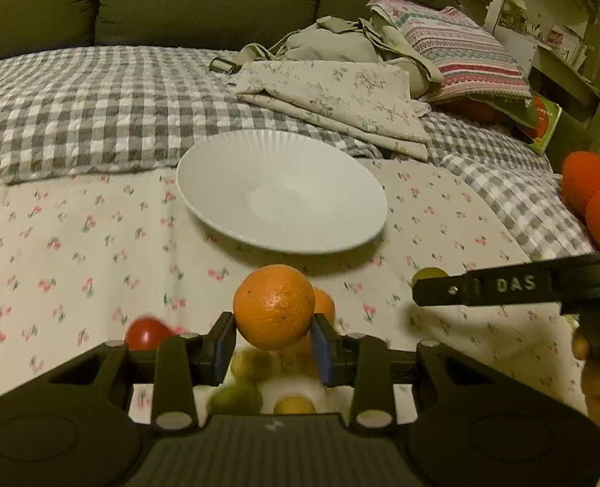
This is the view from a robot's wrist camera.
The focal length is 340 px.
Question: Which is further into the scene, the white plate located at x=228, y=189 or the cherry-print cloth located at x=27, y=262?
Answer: the white plate

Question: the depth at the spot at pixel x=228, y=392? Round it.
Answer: 18 centimetres

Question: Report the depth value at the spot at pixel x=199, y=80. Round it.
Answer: 47 centimetres

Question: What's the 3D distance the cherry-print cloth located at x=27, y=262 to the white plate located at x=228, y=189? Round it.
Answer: 21 centimetres

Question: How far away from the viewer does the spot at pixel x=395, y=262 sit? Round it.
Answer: 33 centimetres

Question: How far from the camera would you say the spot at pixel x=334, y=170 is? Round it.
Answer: 39 centimetres

